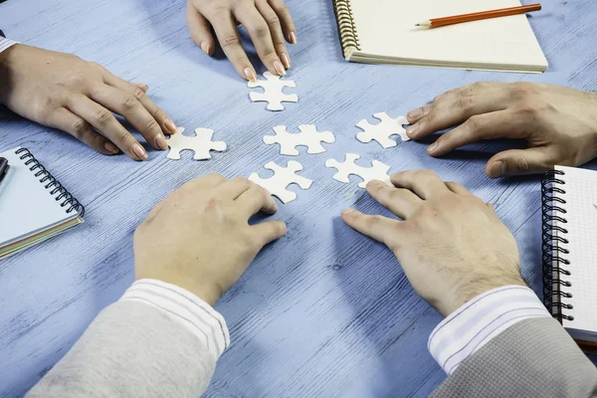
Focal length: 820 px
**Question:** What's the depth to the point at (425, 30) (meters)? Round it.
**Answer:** 1.01 m

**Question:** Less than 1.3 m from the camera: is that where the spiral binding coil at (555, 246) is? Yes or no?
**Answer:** yes

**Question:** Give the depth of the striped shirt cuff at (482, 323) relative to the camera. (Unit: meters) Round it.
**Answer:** 0.69 m

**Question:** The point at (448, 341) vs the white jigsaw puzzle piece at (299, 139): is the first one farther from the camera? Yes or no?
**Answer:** no

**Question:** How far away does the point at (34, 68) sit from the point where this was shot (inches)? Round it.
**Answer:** 35 in

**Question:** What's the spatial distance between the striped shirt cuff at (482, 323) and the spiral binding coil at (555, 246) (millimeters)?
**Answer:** 132 mm

